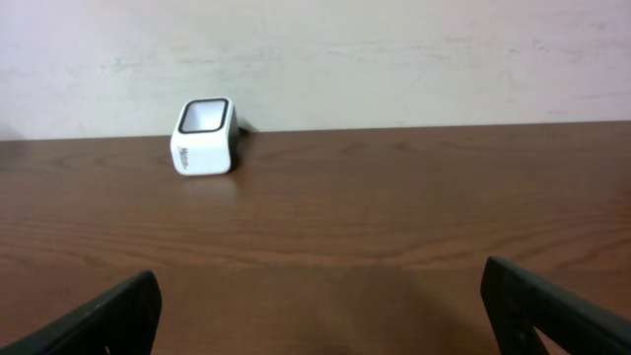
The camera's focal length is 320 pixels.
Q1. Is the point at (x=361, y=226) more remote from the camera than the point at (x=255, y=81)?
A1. No

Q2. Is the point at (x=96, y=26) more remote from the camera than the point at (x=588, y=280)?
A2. Yes

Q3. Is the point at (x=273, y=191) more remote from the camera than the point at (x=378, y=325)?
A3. Yes

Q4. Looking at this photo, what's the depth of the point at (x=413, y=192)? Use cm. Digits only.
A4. 41.9

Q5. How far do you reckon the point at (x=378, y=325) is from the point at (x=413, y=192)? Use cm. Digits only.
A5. 20.2

